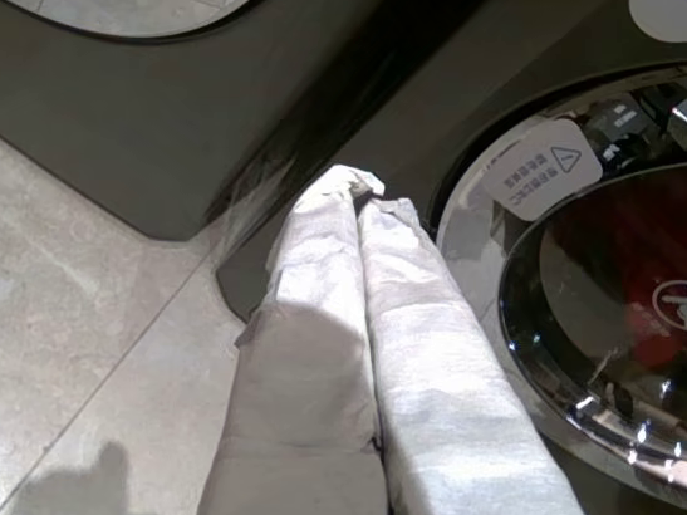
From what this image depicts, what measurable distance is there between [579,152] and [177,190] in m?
0.52

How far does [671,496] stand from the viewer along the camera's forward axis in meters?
0.87

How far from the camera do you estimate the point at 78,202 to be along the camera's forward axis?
1087 millimetres

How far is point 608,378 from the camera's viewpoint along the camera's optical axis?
76.8cm

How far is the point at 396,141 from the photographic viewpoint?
2.240ft

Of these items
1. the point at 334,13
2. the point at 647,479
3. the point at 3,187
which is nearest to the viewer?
the point at 334,13

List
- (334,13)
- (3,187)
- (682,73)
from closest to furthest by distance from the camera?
(682,73) → (334,13) → (3,187)

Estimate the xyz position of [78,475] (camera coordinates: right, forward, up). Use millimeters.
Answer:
(-322, 958, -263)

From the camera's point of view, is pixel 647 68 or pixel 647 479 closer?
pixel 647 68

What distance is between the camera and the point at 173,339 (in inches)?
41.85

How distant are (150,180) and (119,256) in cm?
16.5

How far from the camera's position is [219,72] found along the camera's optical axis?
72.8 centimetres

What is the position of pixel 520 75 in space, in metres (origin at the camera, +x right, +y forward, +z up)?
(0.116, 0.555, 0.121)

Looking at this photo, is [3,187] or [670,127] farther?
[3,187]

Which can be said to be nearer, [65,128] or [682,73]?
[682,73]

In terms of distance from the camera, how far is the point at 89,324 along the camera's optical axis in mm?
1030

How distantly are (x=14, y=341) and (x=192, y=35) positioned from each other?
19.72 inches

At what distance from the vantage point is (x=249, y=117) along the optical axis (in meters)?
0.77

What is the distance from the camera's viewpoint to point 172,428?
1.02 metres

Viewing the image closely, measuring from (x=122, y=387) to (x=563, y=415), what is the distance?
20.97 inches

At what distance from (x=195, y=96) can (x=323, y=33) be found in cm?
18.4

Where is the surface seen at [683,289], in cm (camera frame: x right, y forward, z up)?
(25.0, 62.4, -2.4)

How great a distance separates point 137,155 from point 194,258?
0.23m
